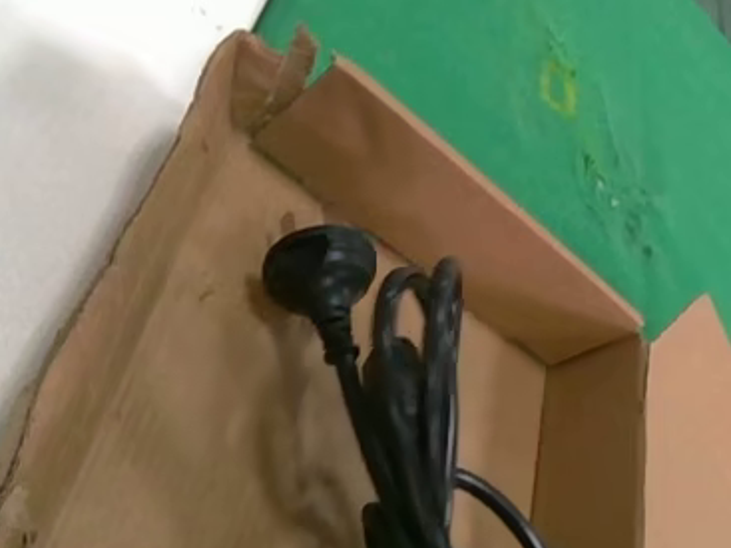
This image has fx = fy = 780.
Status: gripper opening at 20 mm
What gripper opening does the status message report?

The gripper opening is reported as 20 mm.

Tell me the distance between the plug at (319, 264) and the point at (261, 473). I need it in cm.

6.9 centimeters.

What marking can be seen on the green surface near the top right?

A small yellow loop

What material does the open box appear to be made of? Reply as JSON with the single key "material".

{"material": "cardboard"}

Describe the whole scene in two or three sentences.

A black power cable with a plug on its end is bundled up over an open brown cardboard box with worn, torn edges. Behind the box is a scuffed green surface, and a pale white surface lies to the left.

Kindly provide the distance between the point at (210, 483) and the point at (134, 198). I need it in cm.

9.5 centimeters.

